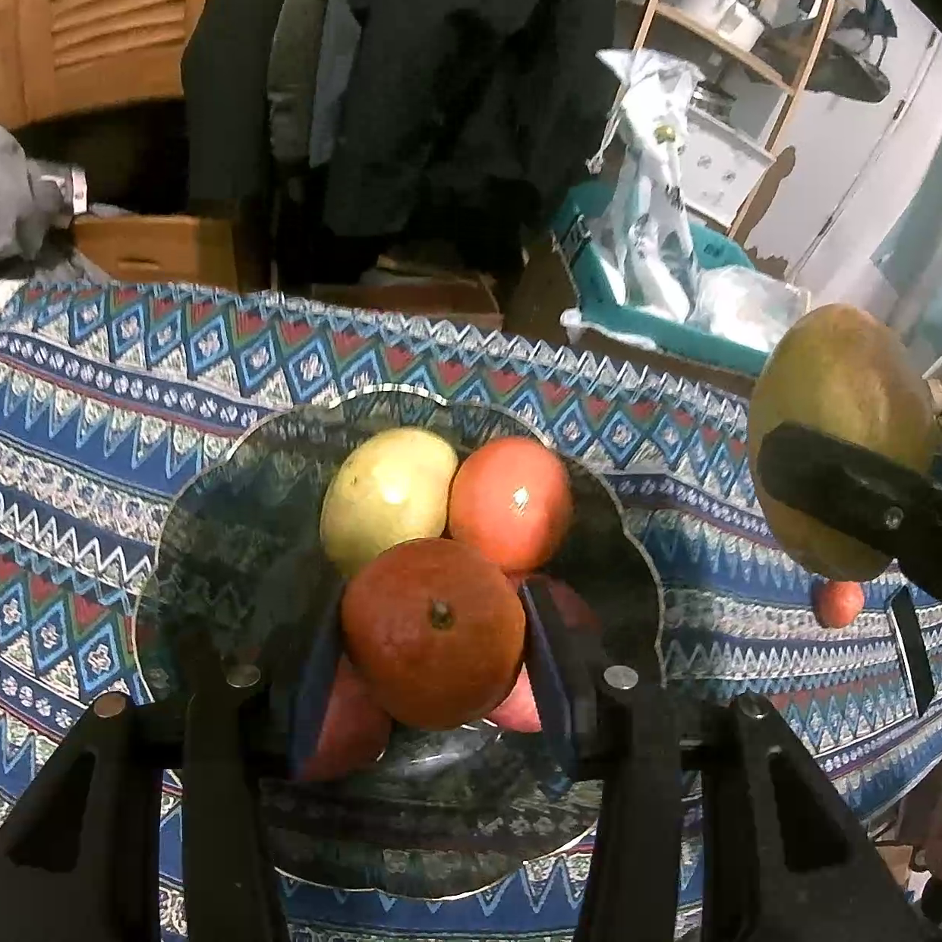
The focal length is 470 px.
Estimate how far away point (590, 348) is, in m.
0.484
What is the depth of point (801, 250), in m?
1.282
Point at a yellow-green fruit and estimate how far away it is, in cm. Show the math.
Pixel: (387, 494)
Endpoints: (320, 524), (457, 463)
Size in pixels = sqrt((457 - 320)^2 + (524 - 463)^2) = 150 px
Real size ≈ 7.0 cm
Distance from the camera = focal length * real size / size in pixels = 470 * 7.0 / 150 = 21.9 cm
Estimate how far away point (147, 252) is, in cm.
60.2
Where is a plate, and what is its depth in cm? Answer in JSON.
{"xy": [451, 810], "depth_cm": 18.6}
